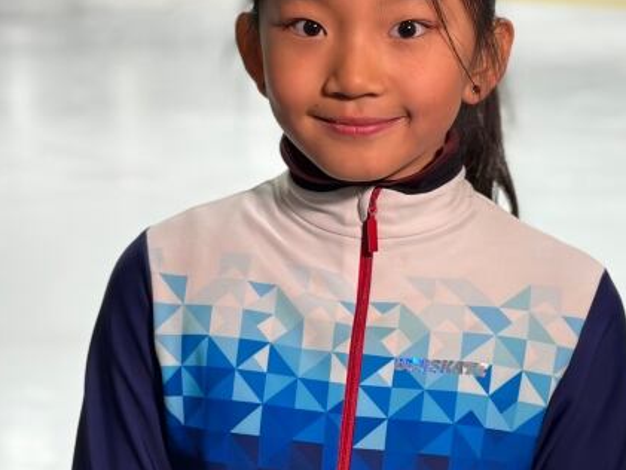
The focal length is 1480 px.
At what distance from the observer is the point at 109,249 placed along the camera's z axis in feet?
11.6

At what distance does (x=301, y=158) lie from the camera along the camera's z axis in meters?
0.90

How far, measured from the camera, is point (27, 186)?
4194 mm

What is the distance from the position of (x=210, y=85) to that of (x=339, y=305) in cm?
533

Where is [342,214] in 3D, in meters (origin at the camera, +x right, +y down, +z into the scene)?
(0.02, -0.01, 0.90)

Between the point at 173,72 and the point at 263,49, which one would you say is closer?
the point at 263,49

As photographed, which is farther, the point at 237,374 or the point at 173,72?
the point at 173,72

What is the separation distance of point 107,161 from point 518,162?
128cm

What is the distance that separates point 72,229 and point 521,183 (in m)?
1.33

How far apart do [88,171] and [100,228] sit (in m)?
0.73

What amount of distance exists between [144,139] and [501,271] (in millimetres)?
4172

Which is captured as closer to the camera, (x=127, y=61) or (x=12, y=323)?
(x=12, y=323)

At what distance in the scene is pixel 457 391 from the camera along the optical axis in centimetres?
90

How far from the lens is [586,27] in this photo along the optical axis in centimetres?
842

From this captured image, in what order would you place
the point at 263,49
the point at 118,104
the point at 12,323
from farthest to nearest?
1. the point at 118,104
2. the point at 12,323
3. the point at 263,49

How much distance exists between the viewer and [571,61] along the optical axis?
7.01 metres

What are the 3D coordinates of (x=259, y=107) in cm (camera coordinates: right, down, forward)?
(-21, -49, 571)

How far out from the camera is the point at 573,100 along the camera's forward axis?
5.81 metres

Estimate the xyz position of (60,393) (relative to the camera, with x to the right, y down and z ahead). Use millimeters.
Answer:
(-434, 272, 2545)

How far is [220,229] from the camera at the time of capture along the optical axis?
0.93m

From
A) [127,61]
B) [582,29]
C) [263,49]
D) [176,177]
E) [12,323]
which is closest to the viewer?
[263,49]

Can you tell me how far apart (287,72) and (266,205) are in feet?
0.40

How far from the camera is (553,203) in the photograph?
4006 millimetres
